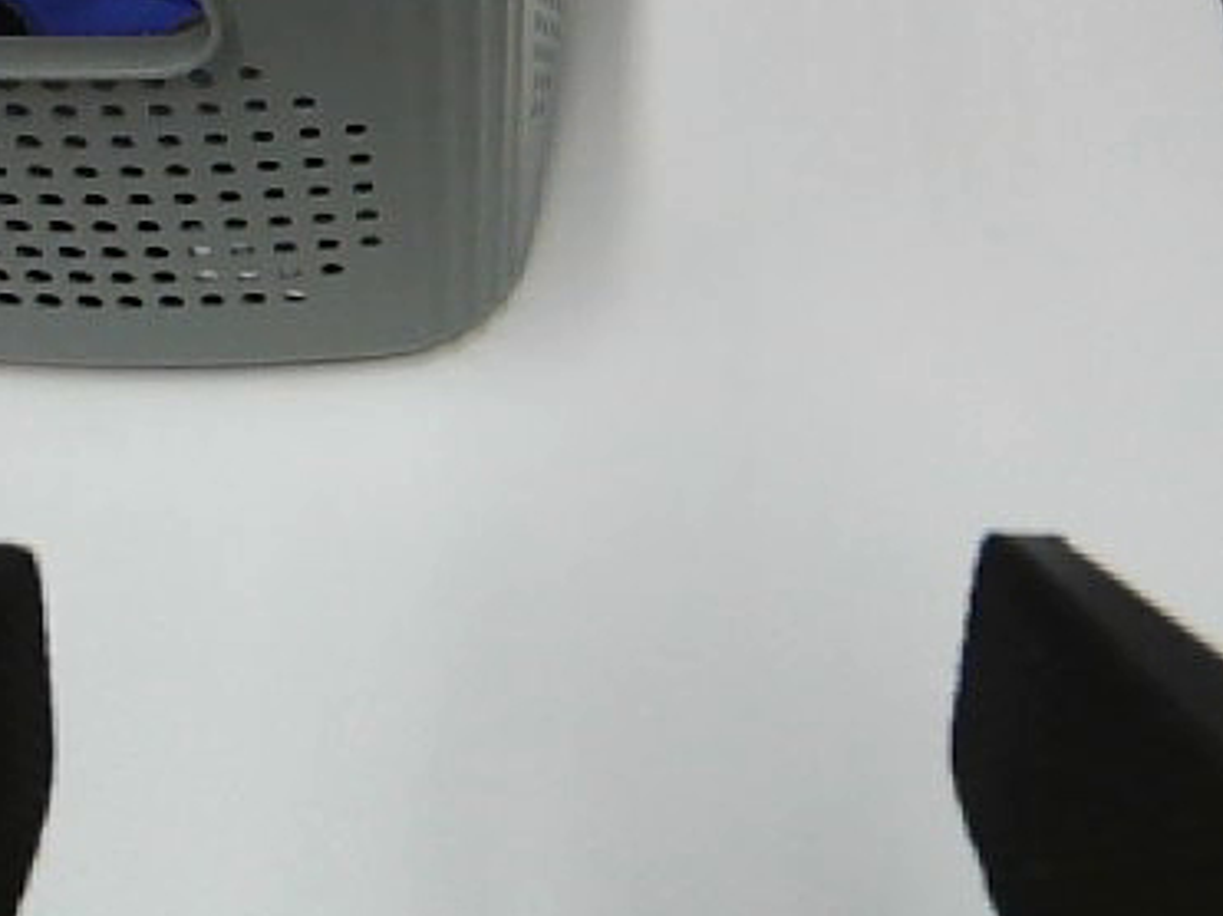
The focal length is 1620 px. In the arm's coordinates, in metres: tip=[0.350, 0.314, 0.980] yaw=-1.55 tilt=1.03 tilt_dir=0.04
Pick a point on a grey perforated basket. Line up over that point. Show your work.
Grey perforated basket: pixel (113, 136)
Going straight down, the gripper lands: below the picture
Offset right in the picture ≈ -0.086 m
Offset up in the picture ≈ 0.187 m
Picture right, in the arm's axes = (cos(yaw), sin(yaw)) = (cos(-1.55), sin(-1.55)) = (0.021, -1.000)
Picture up, in the arm's axes = (-sin(yaw), cos(yaw)) = (1.000, 0.021)
Move = offset right × picture right + offset up × picture up = -0.086 × (0.021, -1.000) + 0.187 × (1.000, 0.021) = (0.185, 0.090) m
Target = tip + move = (0.350, 0.314) + (0.185, 0.090) = (0.535, 0.404) m
Distance to move = √(0.185² + 0.090²) = 0.206 m
Lined up already (within 0.02 m)? 0.206 ≥ 0.02, so no
